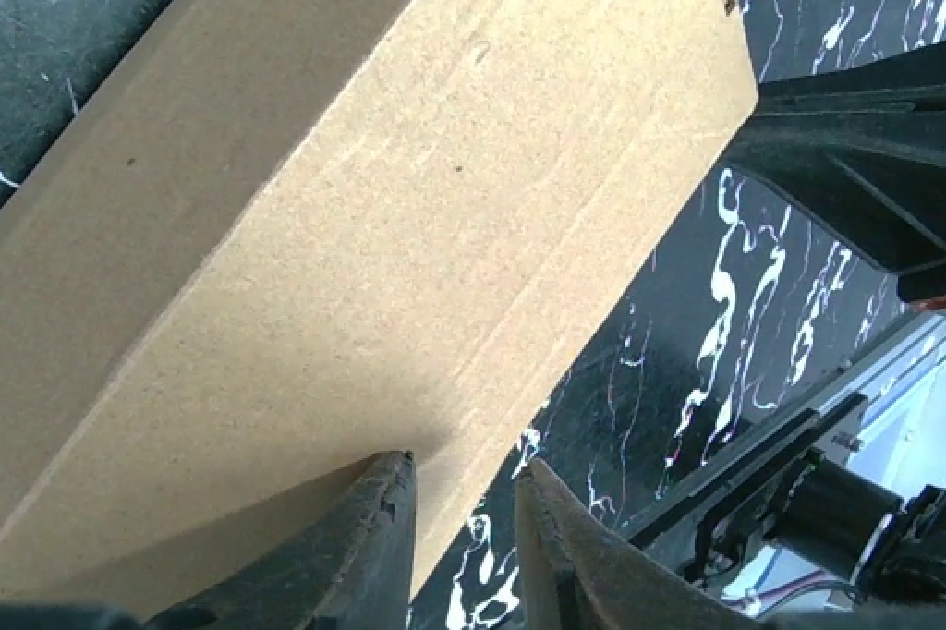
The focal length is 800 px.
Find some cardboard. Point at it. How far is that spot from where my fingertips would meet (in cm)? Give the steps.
Where the fingertips would meet: pixel (460, 470), depth ≈ 14.9 cm
Cardboard: pixel (294, 276), depth ≈ 11.4 cm
Ahead = object depth - fingertip depth = 11.4 - 14.9 = -3.5 cm
Right of the fingertips ≈ -2.3 cm
Down from the fingertips ≈ -3.2 cm
Total distance = sqrt(ahead^2 + right^2 + down^2) = sqrt((-3.5)^2 + (-2.3)^2 + (-3.2)^2) = 5.3 cm
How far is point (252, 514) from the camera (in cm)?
12.9
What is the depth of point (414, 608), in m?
0.267
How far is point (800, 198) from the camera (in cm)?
22.9
